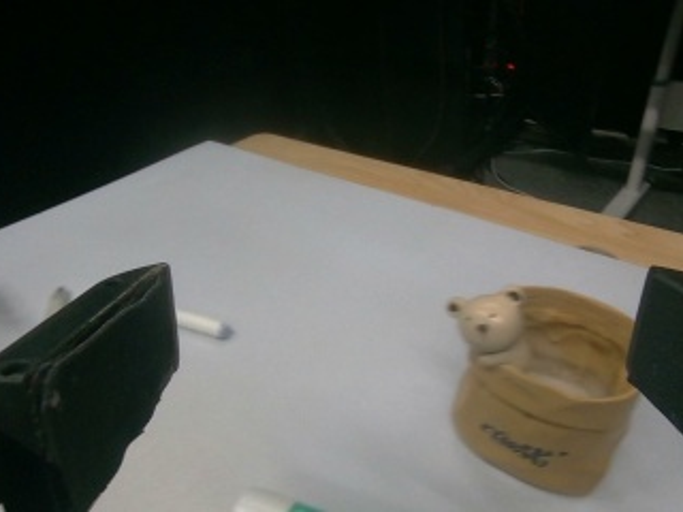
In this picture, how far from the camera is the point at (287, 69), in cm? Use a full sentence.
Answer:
The range from the camera to the point at (287, 69) is 157 cm.
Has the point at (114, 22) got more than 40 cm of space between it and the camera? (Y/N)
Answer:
Y
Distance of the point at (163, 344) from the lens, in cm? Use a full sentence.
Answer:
The point at (163, 344) appears at a camera distance of 8 cm.
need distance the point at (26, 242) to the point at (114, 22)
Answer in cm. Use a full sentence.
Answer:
The distance from the point at (26, 242) to the point at (114, 22) is 68 cm.
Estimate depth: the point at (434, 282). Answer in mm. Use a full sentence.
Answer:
From the viewpoint of this photo, the point at (434, 282) is 373 mm away.
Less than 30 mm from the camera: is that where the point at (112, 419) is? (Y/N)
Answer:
N
